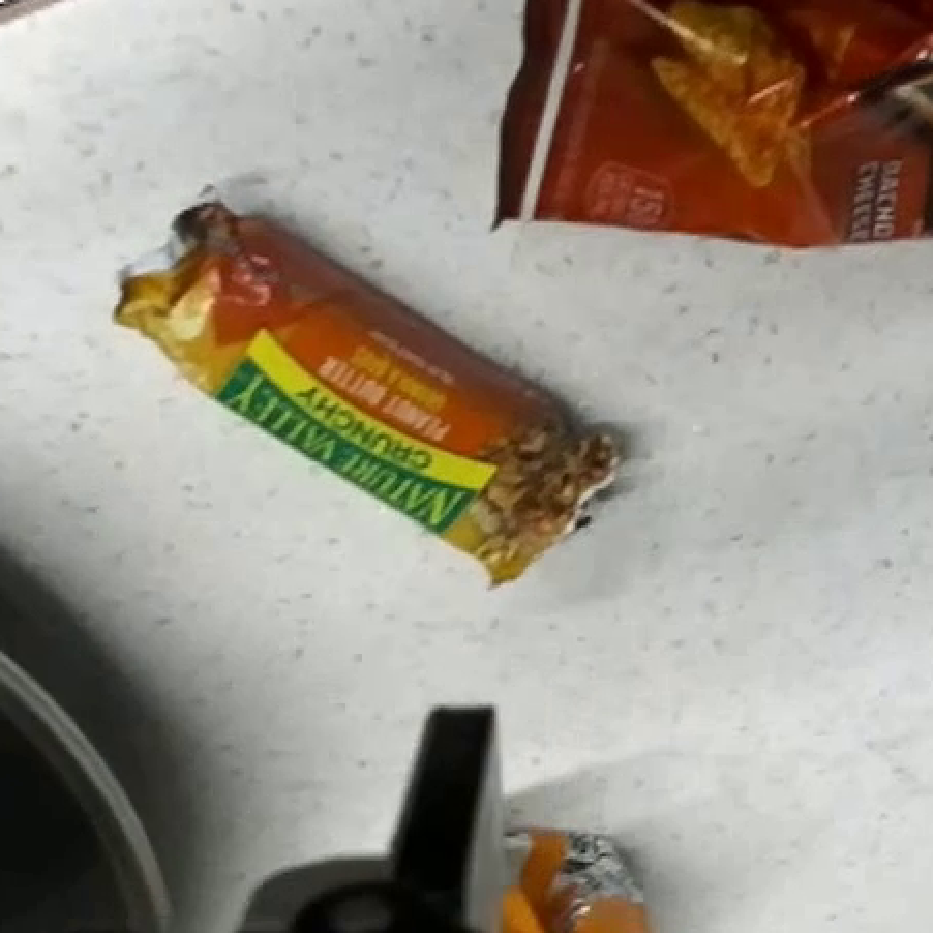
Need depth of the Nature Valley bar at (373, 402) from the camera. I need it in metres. approx. 0.357 m
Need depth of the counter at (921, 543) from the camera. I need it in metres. approx. 0.431 m
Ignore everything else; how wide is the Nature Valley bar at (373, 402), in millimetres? approx. 43 mm
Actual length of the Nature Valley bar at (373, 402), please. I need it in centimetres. approx. 11.7 cm
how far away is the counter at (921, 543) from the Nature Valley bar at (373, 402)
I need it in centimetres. approx. 16.4 cm
